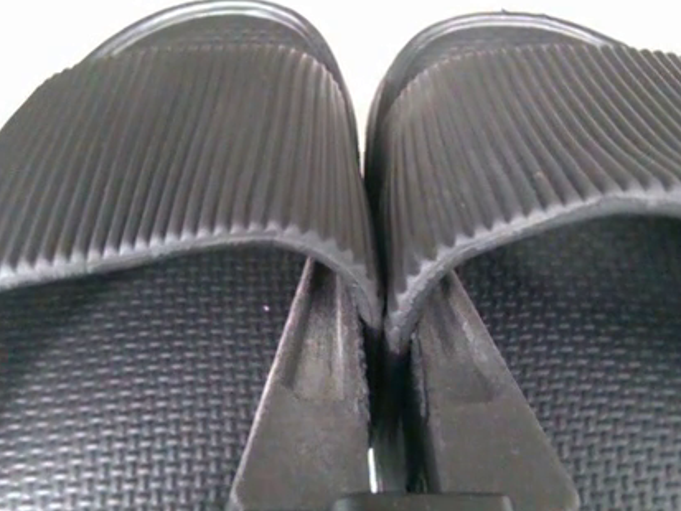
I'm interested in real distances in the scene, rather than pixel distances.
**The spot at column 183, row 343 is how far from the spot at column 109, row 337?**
Roughly 1.6 cm

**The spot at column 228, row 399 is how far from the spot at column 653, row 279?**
Roughly 9.2 cm

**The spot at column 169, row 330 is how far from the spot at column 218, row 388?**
Roughly 1.8 cm

